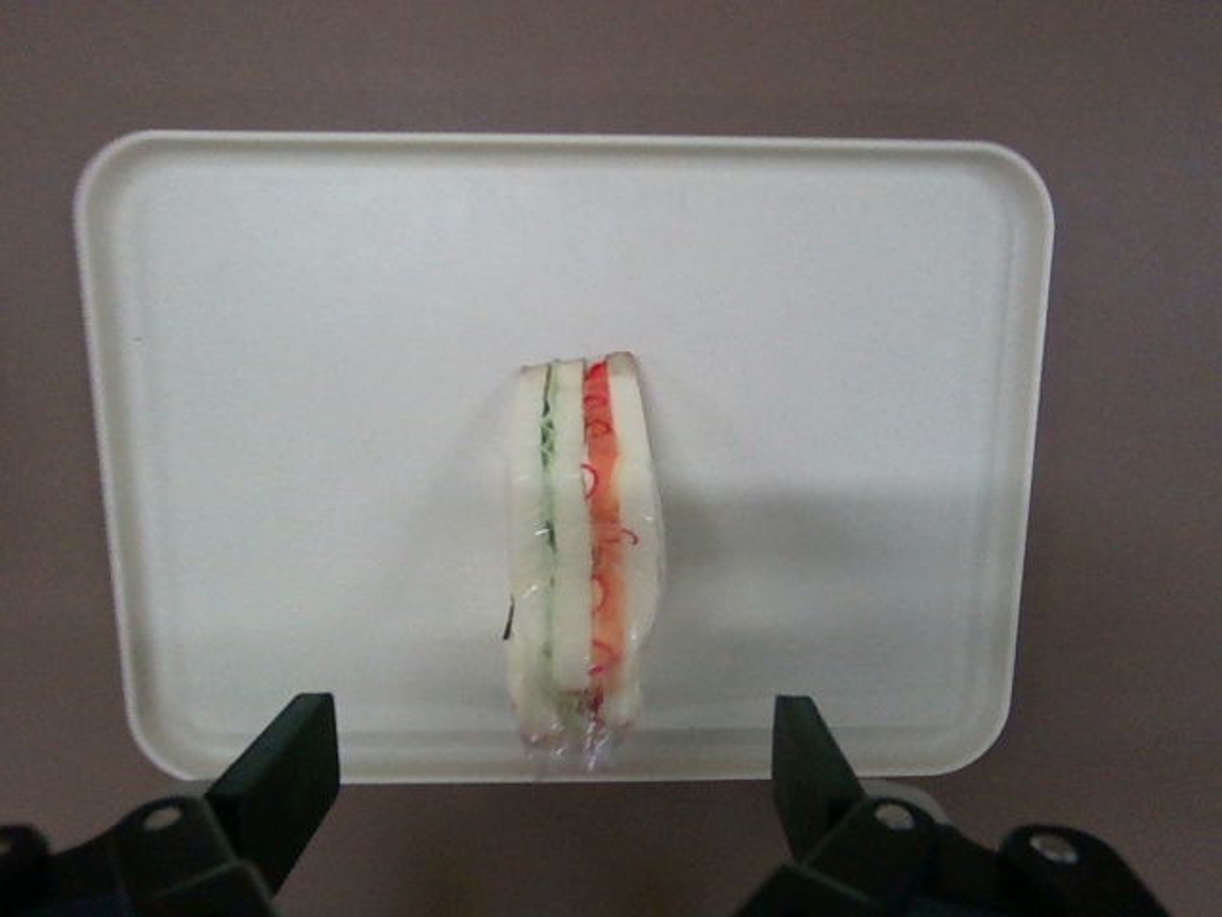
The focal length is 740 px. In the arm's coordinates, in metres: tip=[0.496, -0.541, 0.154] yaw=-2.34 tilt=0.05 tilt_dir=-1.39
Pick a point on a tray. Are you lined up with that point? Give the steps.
Tray: pixel (289, 383)
Spot straight below the gripper: (570, 603)
Offset right in the picture ≈ -0.114 m
Offset up in the picture ≈ 0.070 m
Picture right, in the arm's axes = (cos(yaw), sin(yaw)) = (cos(-2.34), sin(-2.34)) = (-0.696, -0.718)
Picture up, in the arm's axes = (-sin(yaw), cos(yaw)) = (0.718, -0.696)
Move = offset right × picture right + offset up × picture up = -0.114 × (-0.696, -0.718) + 0.070 × (0.718, -0.696) = (0.130, 0.033) m
Target = tip + move = (0.496, -0.541) + (0.130, 0.033) = (0.626, -0.508) m
Length of the move = √(0.130² + 0.033²) = 0.134 m
Lined up (within 0.02 m)? 0.134 ≥ 0.02, so no
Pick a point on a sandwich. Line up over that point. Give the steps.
Sandwich: pixel (577, 554)
Spot straight below the gripper: (570, 603)
Offset right in the picture ≈ 0.002 m
Offset up in the picture ≈ 0.014 m
Picture right, in the arm's axes = (cos(yaw), sin(yaw)) = (cos(-2.34), sin(-2.34)) = (-0.696, -0.718)
Picture up, in the arm's axes = (-sin(yaw), cos(yaw)) = (0.718, -0.696)
Move = offset right × picture right + offset up × picture up = 0.002 × (-0.696, -0.718) + 0.014 × (0.718, -0.696) = (0.009, -0.011) m
Target = tip + move = (0.496, -0.541) + (0.009, -0.011) = (0.505, -0.552) m
Length of the move = √(0.009² + (-0.011)²) = 0.014 m
Lined up to begin with (within 0.02 m)? 0.014 < 0.02, so yes
